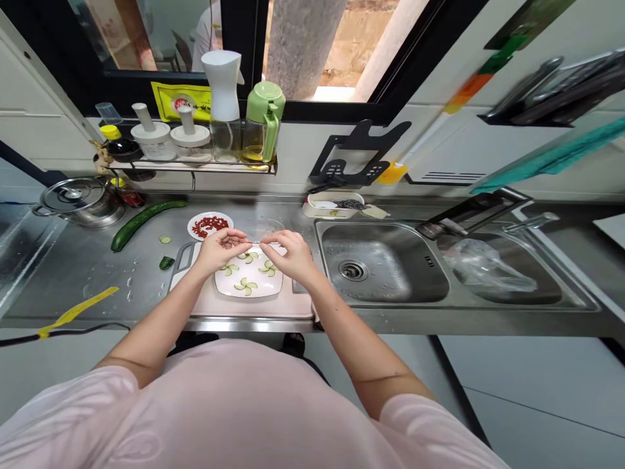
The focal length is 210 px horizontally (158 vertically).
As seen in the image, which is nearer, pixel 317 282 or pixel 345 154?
pixel 317 282

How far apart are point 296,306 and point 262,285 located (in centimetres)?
11.2

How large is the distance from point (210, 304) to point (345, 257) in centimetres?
59.4

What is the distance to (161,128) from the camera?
33.5 centimetres

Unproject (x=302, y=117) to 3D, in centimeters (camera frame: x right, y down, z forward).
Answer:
(-2.3, -35.1, 47.9)

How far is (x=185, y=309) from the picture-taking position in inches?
11.98

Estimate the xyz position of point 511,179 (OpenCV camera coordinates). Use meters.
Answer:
(0.538, -0.213, 0.804)

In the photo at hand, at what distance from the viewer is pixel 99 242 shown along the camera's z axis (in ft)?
1.535

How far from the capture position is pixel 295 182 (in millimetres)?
699

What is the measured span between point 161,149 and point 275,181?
394 mm

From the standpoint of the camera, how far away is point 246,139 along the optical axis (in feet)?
1.301

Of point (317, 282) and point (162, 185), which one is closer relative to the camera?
point (317, 282)

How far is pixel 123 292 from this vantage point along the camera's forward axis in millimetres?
426

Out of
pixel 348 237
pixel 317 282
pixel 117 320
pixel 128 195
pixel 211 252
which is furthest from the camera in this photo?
pixel 348 237

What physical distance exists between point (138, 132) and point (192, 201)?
0.372 m

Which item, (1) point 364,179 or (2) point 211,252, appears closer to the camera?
(2) point 211,252

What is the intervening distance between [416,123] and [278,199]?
42.1 centimetres

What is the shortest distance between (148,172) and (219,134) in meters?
0.219

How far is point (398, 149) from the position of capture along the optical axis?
2.012 ft

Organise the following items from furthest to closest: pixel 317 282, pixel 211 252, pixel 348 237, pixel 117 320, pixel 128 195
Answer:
pixel 348 237, pixel 128 195, pixel 117 320, pixel 317 282, pixel 211 252

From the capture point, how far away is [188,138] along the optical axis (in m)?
0.345

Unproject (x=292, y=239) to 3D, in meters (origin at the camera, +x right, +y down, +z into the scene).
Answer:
(-0.036, 0.013, 0.369)

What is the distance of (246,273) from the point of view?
54.8 centimetres
